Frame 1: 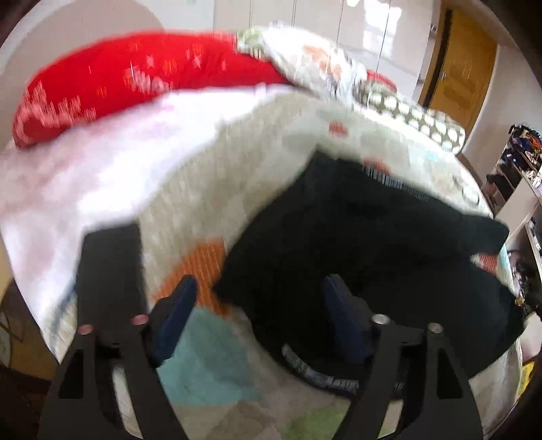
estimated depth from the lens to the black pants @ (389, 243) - 8 inches
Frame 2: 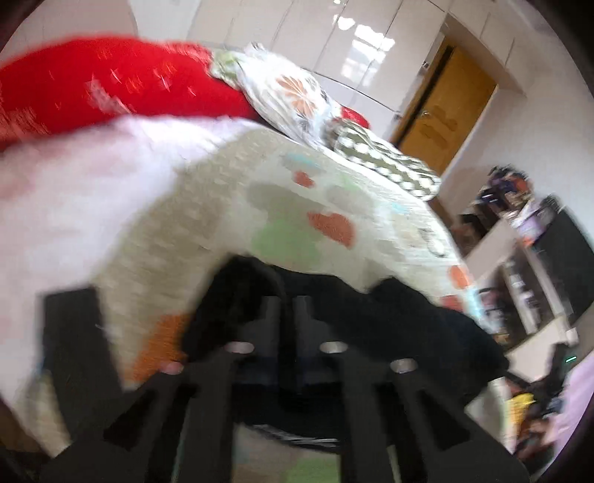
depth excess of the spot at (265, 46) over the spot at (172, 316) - 50 inches
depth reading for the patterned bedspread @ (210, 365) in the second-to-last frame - 5 inches
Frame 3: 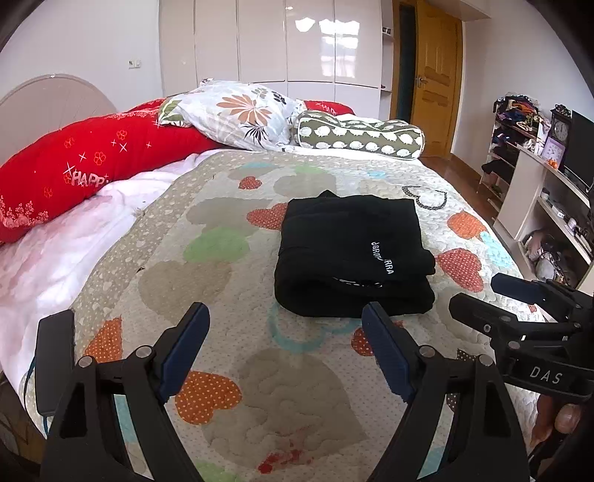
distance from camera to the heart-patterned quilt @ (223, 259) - 12 inches
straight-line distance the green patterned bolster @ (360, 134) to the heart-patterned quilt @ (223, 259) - 22 inches
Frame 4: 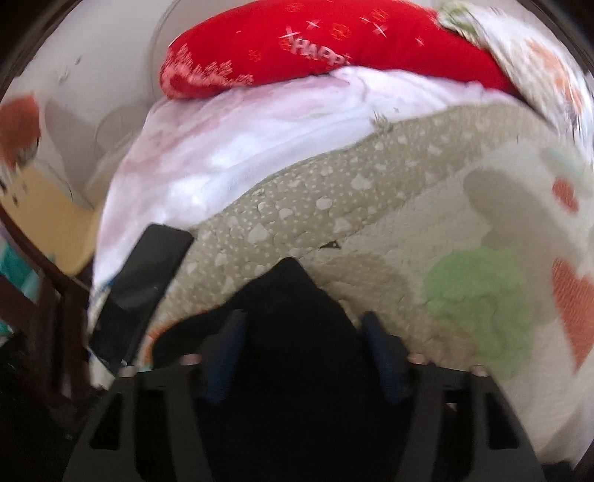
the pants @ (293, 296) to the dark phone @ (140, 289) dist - 6 inches
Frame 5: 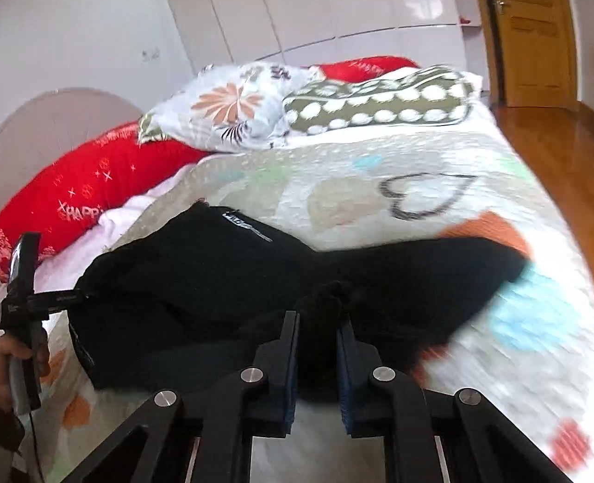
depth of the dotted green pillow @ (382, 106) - 20 inches
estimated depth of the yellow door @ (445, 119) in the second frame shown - 79 inches
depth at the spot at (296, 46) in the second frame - 57 inches
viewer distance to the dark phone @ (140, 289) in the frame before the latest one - 7 inches
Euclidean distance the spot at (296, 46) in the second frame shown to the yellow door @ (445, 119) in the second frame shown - 78 inches
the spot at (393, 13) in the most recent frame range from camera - 53 inches
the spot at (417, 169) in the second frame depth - 26 inches
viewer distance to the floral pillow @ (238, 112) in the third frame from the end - 23 inches
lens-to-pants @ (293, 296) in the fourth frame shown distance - 5 inches
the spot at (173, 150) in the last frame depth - 28 inches
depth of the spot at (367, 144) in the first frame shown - 15 inches
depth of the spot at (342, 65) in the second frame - 60 inches
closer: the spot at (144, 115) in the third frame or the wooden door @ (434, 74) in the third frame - the spot at (144, 115) in the third frame
